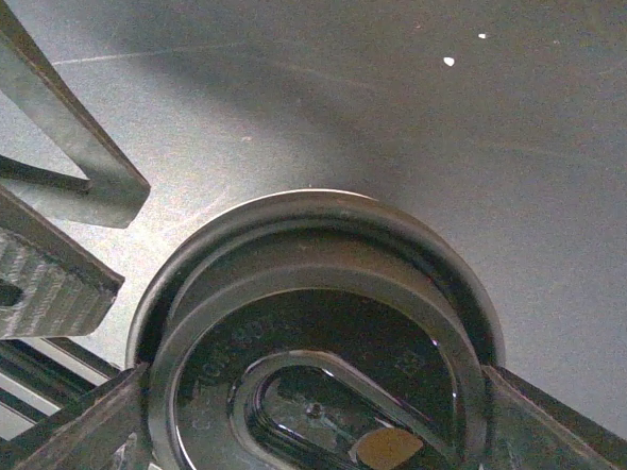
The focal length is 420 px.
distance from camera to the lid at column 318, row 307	8.0 centimetres.
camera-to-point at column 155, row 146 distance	20.4 centimetres.
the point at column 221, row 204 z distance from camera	20.8 centimetres.
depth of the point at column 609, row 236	20.3 centimetres.
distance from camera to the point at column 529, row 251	20.6 centimetres.
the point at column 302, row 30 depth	19.1 centimetres.
